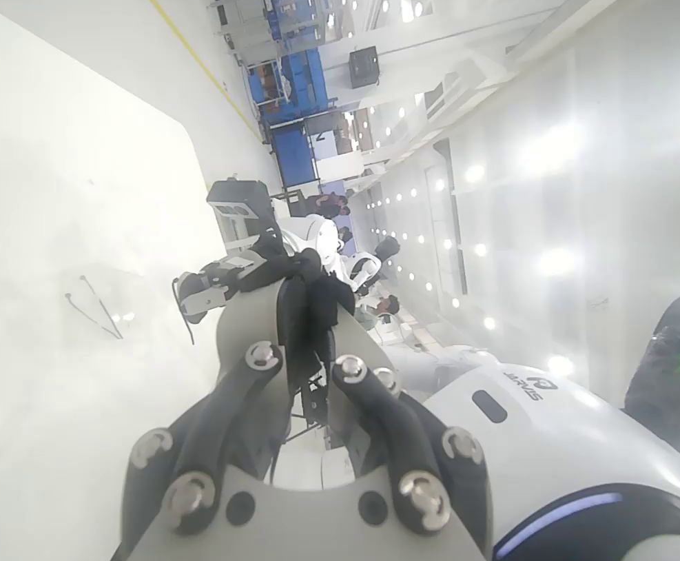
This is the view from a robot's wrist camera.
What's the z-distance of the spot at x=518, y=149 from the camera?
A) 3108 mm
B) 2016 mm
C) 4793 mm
C) 4793 mm
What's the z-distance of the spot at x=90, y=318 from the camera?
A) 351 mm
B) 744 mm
A) 351 mm
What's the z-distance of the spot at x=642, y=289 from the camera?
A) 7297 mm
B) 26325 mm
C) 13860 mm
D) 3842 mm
D) 3842 mm
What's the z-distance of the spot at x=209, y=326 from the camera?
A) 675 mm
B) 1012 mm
A) 675 mm
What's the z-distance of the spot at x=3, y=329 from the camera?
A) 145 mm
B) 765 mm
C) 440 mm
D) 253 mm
D) 253 mm
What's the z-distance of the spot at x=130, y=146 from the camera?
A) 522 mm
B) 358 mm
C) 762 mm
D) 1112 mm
A) 522 mm
